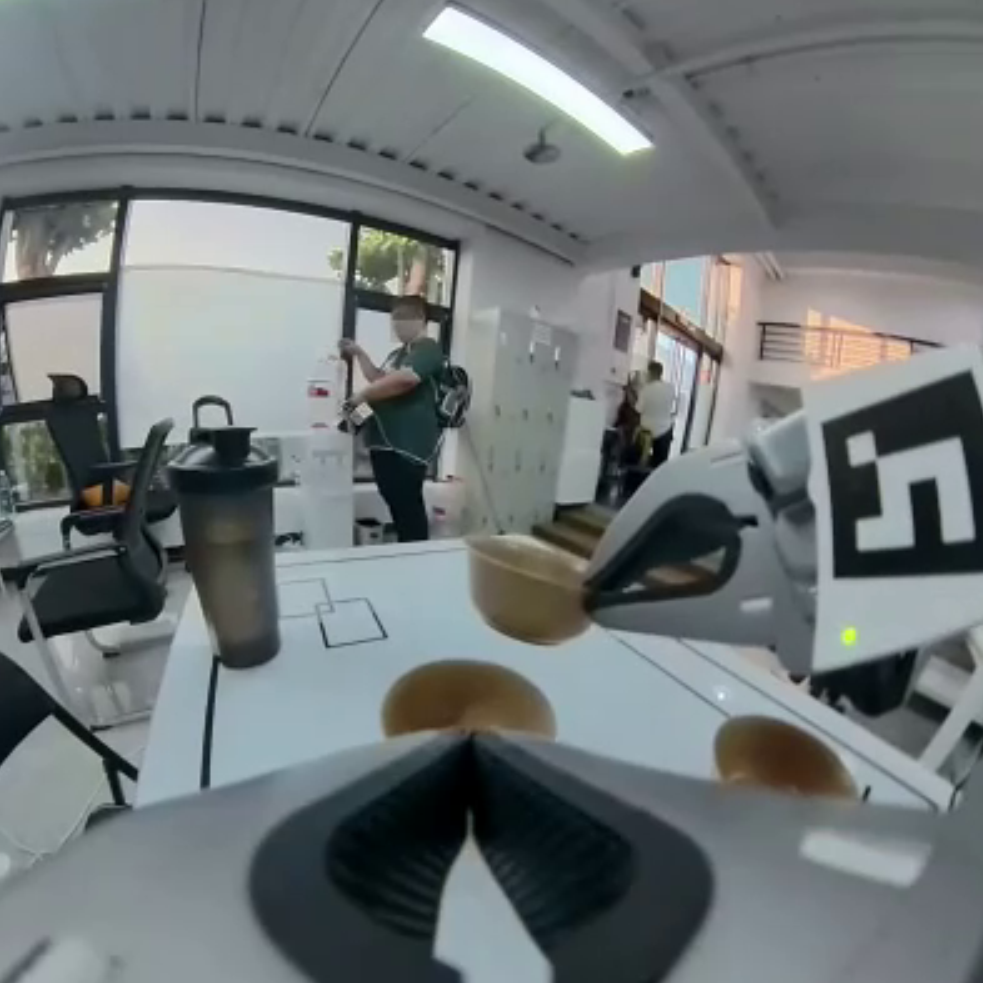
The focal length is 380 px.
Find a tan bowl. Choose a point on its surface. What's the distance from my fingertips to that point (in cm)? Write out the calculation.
Where the fingertips would meet: at (487, 718), depth ~ 11.0 cm
Tan bowl: at (441, 694), depth ~ 28.1 cm
Ahead = object depth - fingertip depth = 28.1 - 11.0 = 17.1 cm
Right of the fingertips ~ -2.4 cm
Down from the fingertips ~ 6.3 cm
Total distance = sqrt(ahead**2 + right**2 + down**2) = sqrt(17.1**2 + (-2.4)**2 + 6.3**2) = 18.4 cm
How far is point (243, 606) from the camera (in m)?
0.300
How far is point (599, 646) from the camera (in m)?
0.412
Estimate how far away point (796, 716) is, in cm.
29.1
